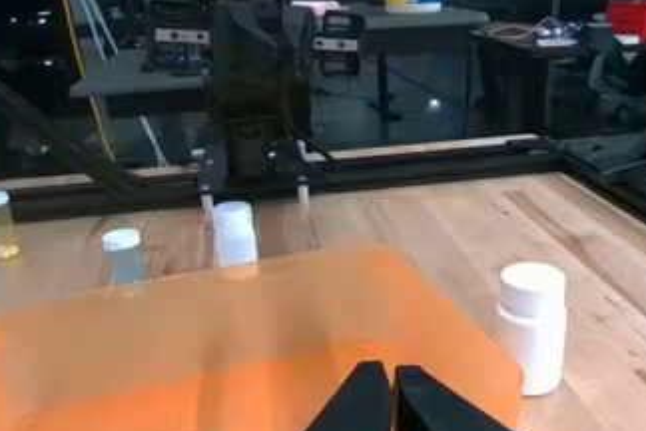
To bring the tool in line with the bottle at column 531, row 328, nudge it right.
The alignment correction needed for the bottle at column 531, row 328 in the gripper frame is 9.6 cm right and 9.6 cm down.
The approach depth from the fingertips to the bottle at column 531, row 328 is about 23.1 cm.
